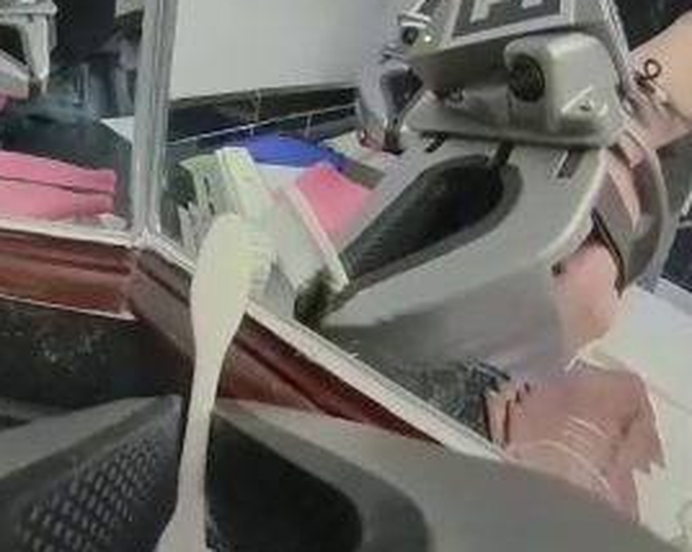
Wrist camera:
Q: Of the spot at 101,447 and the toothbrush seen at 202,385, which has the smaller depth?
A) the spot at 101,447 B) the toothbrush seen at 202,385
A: A
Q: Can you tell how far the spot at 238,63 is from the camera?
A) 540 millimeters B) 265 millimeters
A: A
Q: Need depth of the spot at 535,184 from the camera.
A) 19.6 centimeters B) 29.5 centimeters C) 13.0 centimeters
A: C
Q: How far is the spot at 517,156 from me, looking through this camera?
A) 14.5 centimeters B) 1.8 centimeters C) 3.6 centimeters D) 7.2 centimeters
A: A
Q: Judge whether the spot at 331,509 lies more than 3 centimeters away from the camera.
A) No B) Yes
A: B
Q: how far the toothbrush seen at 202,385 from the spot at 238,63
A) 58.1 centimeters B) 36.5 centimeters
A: A
